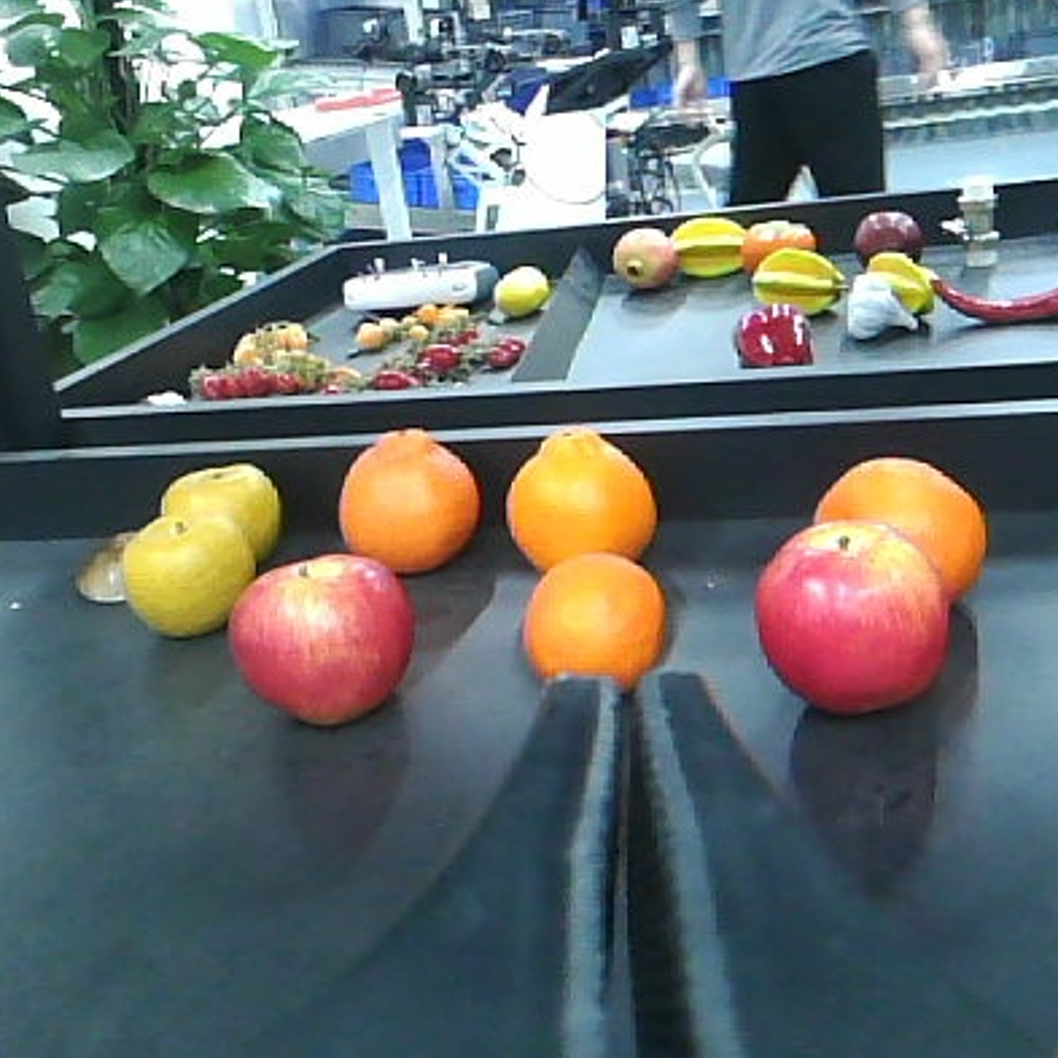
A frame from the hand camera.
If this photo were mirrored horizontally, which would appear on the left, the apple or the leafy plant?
the apple
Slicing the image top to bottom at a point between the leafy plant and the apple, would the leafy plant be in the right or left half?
left
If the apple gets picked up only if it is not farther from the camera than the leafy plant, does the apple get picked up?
yes
